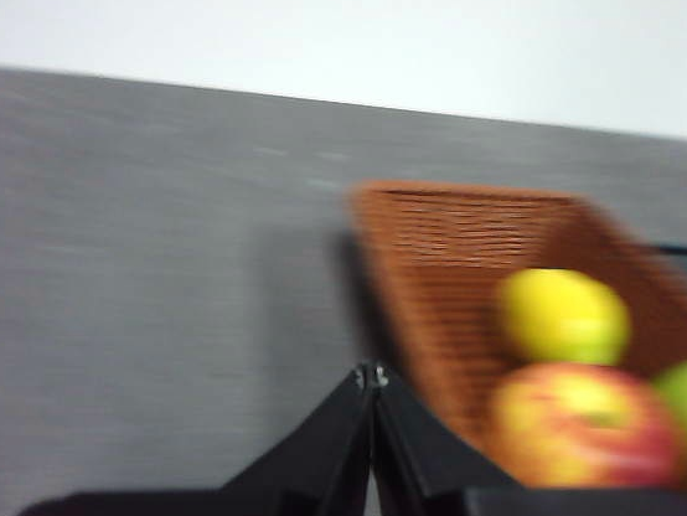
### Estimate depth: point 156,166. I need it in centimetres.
Looks like 49.3 cm.

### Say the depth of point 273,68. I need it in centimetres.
Looks like 71.2 cm.

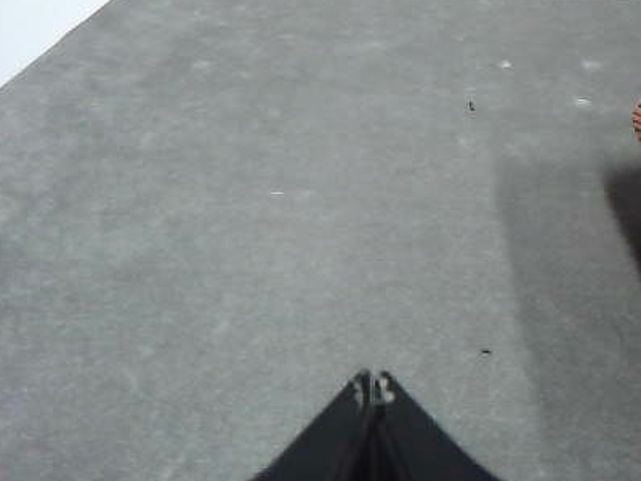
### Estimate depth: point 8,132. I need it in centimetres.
Looks like 48.0 cm.

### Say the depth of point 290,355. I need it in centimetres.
Looks like 30.1 cm.

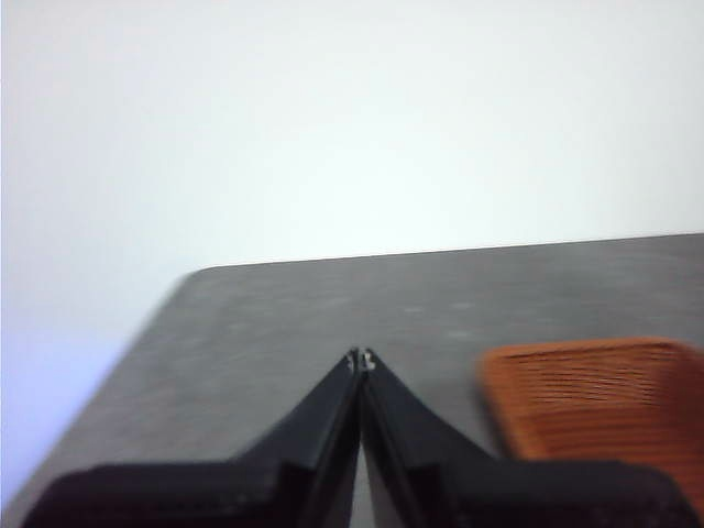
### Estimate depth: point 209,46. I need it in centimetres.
Looks like 70.1 cm.

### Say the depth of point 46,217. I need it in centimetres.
Looks like 78.7 cm.

